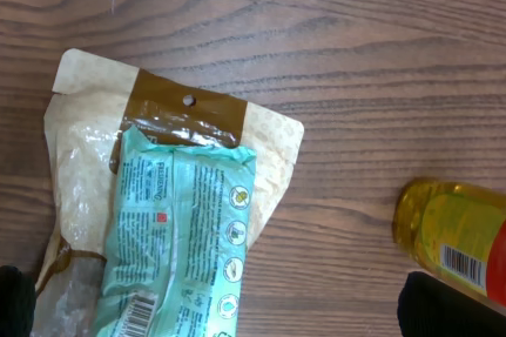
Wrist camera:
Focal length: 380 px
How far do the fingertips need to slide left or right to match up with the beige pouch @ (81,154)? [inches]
left 3 inches
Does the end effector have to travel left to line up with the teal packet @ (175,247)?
yes
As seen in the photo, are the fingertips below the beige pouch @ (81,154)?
yes
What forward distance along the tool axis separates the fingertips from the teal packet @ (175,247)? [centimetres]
9 centimetres
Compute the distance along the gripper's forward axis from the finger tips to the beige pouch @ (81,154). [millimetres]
115 millimetres
